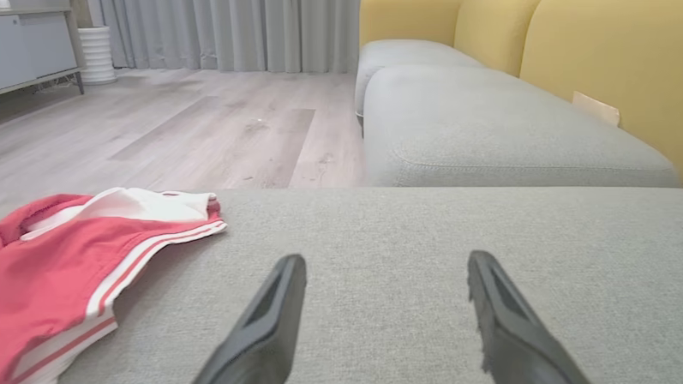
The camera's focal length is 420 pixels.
> does the point at [236, 359] sit further than 4 inches away from the lens
Yes or no?
no
> I want the one farther from the camera, the point at [145, 248] or the point at [191, 7].
point at [191, 7]
> How far away from the viewer does the point at [156, 128] sit in inches? Just the number.
86
> Give me the range from the camera to the point at [215, 369]. Give it in inches. Just the number.
3
> how far away is the point at [191, 7] from the point at [156, 128]
Give it in inches. Just the number.
81
